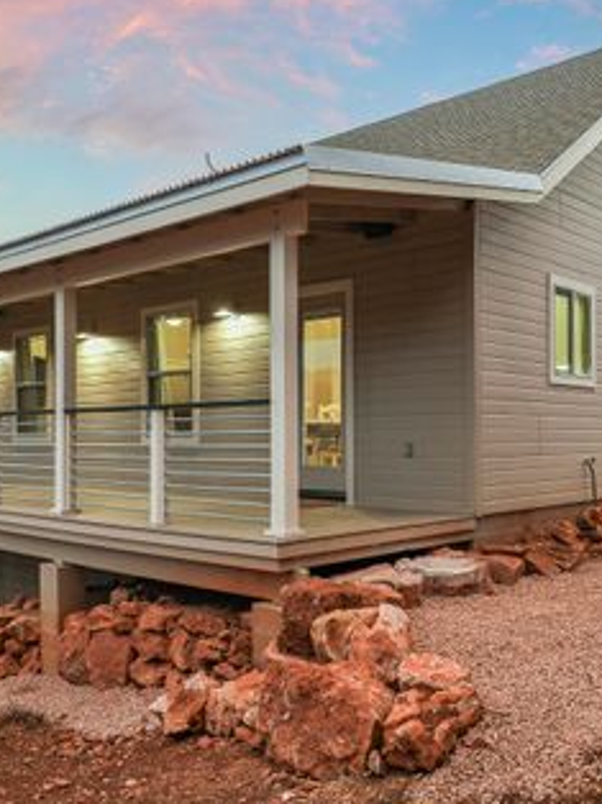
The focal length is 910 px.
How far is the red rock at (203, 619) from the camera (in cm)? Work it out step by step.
Opposite edges: (178, 620), (228, 626)
Real span ≈ 39.0 cm
Apparent span = sqrt((228 - 178)^2 + (626 - 620)^2) = 50 px
Distance = focal length * real span / apparent span = 910 * 39.0 / 50 = 709.8 cm
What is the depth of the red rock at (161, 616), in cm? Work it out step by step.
Opposite edges: (135, 629), (181, 607)
Real span ≈ 40.8 cm
Apparent span = sqrt((181 - 135)^2 + (629 - 607)^2) = 51 px
Distance = focal length * real span / apparent span = 910 * 40.8 / 51 = 728.0 cm
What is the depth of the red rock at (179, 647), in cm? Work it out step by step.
Opposite edges: (180, 627), (181, 672)
Real span ≈ 33.4 cm
Apparent span = sqrt((181 - 180)^2 + (672 - 627)^2) = 45 px
Distance = focal length * real span / apparent span = 910 * 33.4 / 45 = 675.4 cm
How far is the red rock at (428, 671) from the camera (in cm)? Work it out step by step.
Opposite edges: (397, 670), (469, 673)
Real span ≈ 37.0 cm
Apparent span = sqrt((469 - 397)^2 + (673 - 670)^2) = 72 px
Distance = focal length * real span / apparent span = 910 * 37.0 / 72 = 467.6 cm
